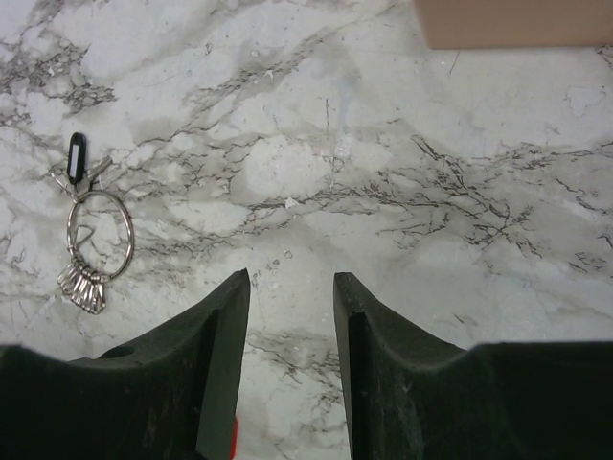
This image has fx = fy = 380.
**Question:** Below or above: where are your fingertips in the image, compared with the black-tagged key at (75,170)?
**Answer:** Below.

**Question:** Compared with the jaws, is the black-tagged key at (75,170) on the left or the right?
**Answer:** Left.

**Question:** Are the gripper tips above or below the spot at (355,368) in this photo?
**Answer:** Above.

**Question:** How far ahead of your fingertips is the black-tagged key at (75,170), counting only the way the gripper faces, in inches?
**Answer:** About 7.4 in.

